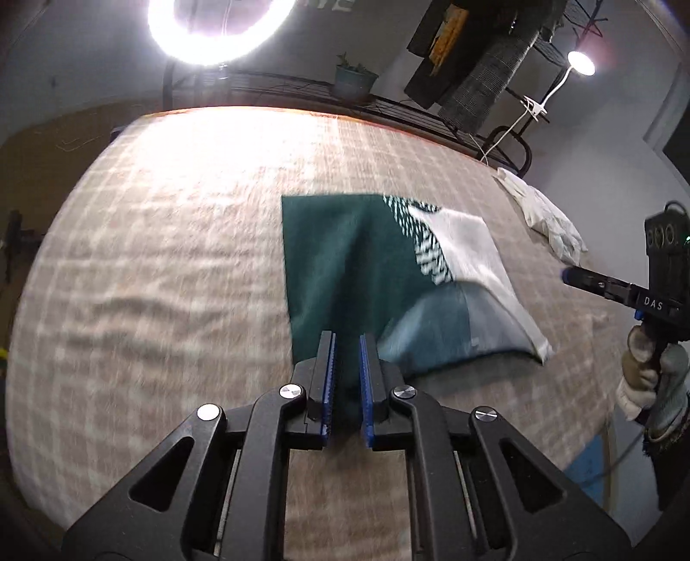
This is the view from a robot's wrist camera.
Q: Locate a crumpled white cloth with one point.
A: 544,216
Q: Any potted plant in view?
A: Yep.
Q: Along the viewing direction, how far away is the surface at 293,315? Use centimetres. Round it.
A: 22 cm.
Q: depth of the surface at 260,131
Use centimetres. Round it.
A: 39 cm.
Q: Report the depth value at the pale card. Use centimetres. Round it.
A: I can't find the pale card in this picture.
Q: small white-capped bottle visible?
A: Nope.
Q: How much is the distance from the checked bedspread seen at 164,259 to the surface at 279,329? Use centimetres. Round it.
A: 14 cm.
